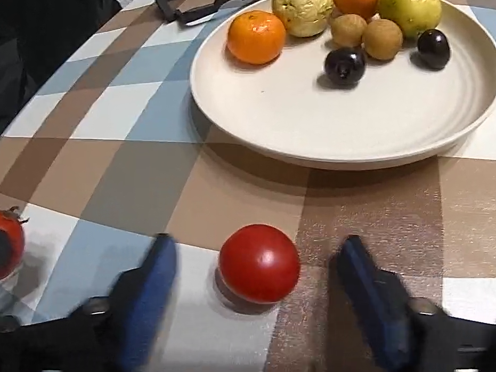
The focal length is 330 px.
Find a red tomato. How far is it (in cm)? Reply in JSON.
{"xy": [258, 260], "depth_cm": 11.2}
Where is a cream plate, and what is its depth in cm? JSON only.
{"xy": [403, 114], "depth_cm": 17.0}
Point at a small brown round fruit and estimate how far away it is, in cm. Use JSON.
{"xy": [382, 37], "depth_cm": 18.8}
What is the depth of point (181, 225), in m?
0.16
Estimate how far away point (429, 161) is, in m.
0.15
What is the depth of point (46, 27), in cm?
55.9
